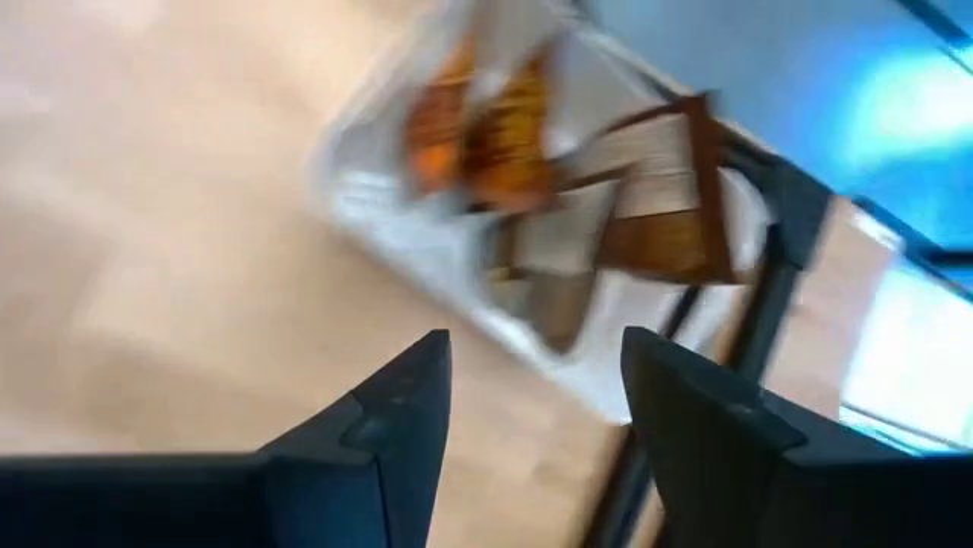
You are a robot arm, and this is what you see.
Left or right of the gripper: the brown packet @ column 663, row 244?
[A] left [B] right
[B]
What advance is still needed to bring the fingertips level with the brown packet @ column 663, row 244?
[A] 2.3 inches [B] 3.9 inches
[B]
